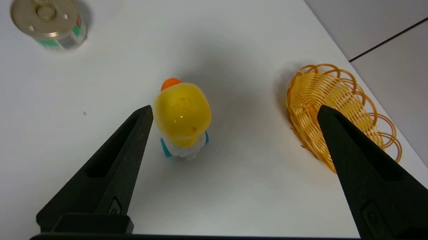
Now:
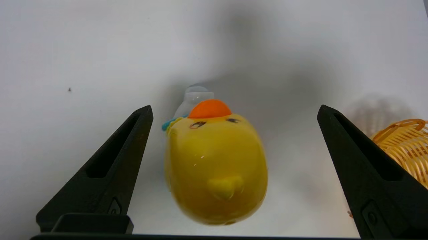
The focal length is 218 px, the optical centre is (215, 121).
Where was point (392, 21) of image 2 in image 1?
[284, 13]
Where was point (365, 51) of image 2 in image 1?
[273, 36]
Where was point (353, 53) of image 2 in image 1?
[266, 39]
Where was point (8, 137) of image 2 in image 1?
[49, 156]
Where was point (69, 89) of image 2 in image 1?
[84, 113]
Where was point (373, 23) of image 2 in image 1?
[272, 17]
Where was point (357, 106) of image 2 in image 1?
[281, 72]
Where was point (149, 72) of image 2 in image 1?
[131, 89]
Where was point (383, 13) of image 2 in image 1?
[276, 10]
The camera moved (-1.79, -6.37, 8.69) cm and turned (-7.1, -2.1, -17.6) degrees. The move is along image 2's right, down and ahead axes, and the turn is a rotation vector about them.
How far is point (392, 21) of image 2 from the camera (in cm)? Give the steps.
Same point in image 1: (284, 13)
Lens distortion: small
Without the rotation = (284, 13) rotated by (7.1, 2.1, 17.6) degrees = (334, 6)
Parallax in x = 334 - 392 = -58 px
Pixels from centre = 334 - 215 = 119 px
Depth = (focal length * move right - pixels from centre * move ahead) / parallax = (218 * (-1.79) - 119 * 8.69) / (-58) = (-390.22 - 1034.11) / (-58) = -1424.33 / (-58) = 24.6 cm
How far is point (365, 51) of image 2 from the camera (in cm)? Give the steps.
Same point in image 1: (273, 36)
Lens distortion: small
Without the rotation = (273, 36) rotated by (7.1, 2.1, 17.6) degrees = (314, 27)
Parallax in x = 314 - 365 = -51 px
Pixels from centre = 314 - 215 = 99 px
Depth = (focal length * move right - pixels from centre * move ahead) / parallax = (218 * (-1.79) - 99 * 8.69) / (-51) = (-390.22 - 860.31) / (-51) = -1250.53 / (-51) = 24.5 cm
